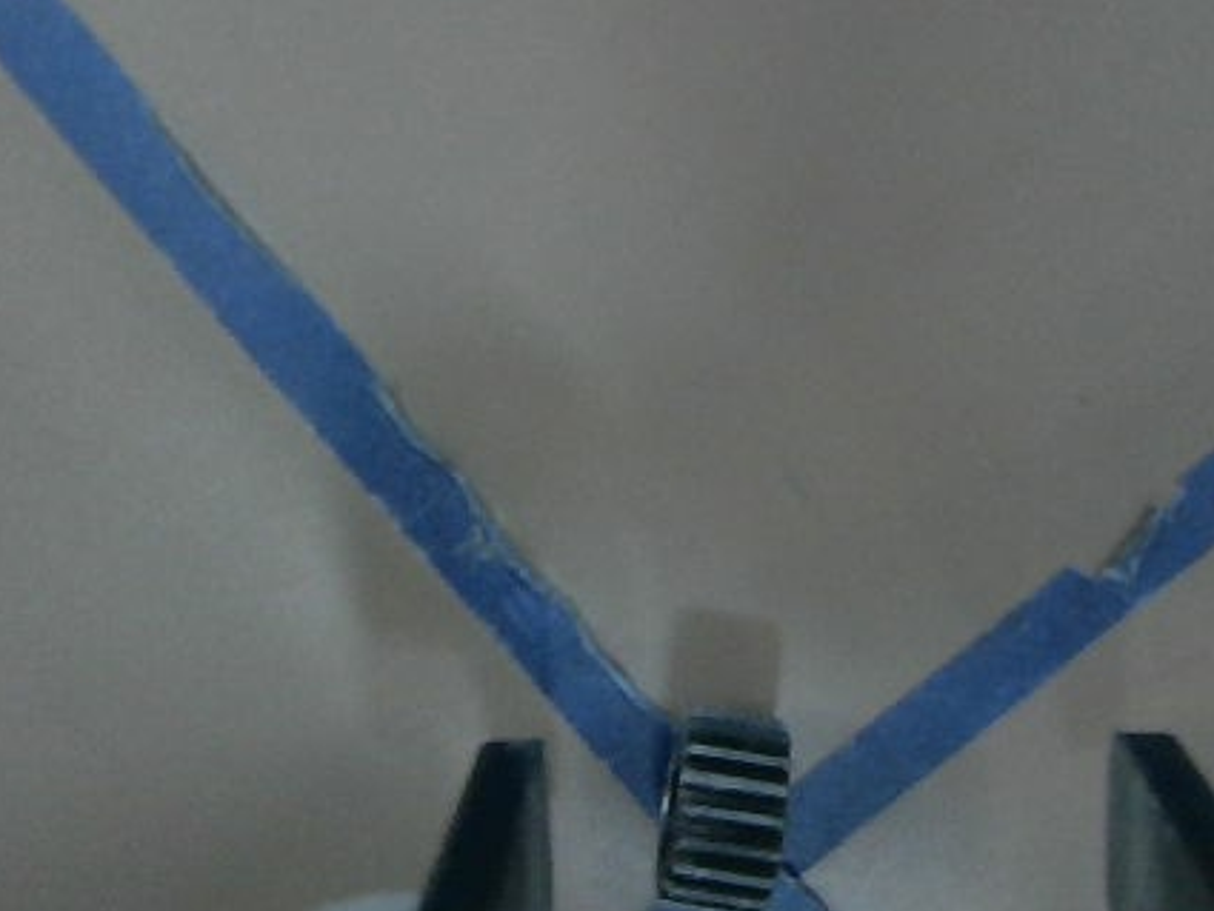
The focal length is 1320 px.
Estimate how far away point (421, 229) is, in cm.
15.3
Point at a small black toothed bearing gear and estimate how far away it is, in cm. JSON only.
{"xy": [729, 775], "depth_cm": 15.5}
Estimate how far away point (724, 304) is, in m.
0.156
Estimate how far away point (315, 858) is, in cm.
16.1
